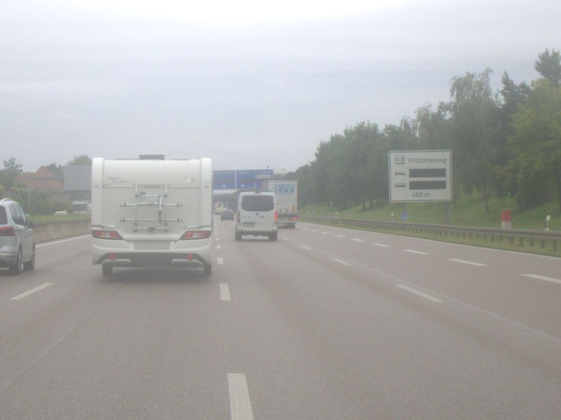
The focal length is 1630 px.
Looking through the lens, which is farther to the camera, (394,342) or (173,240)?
(173,240)

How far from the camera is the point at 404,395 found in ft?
43.2

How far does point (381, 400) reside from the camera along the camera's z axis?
1312 centimetres

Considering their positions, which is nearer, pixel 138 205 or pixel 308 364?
pixel 308 364

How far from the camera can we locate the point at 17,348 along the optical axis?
678 inches

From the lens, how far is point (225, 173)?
31.8m

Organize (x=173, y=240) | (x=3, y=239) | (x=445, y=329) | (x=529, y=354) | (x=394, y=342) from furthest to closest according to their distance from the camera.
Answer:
(x=3, y=239) → (x=173, y=240) → (x=445, y=329) → (x=394, y=342) → (x=529, y=354)

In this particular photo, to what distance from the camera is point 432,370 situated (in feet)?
50.4

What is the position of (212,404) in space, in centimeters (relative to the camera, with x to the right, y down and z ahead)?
(-51, 148, 1248)

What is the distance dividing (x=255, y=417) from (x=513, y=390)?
292 centimetres

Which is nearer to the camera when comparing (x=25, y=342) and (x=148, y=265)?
(x=25, y=342)

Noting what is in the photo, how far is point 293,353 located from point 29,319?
5.70m

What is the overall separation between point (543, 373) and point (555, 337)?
416 centimetres

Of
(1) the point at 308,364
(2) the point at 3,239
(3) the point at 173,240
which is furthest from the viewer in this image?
(2) the point at 3,239

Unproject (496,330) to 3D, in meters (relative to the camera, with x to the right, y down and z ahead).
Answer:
(2.67, 1.49, 20.40)

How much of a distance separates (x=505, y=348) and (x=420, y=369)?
290cm

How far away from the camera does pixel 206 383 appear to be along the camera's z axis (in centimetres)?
1409

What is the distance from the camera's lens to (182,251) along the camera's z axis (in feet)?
104

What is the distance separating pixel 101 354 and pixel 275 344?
2.31 meters

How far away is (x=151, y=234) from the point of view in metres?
31.7

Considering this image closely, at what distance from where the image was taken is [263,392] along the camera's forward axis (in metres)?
13.6

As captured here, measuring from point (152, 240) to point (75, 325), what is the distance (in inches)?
429

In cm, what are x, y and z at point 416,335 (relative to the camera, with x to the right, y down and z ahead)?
(162, 148, 1956)
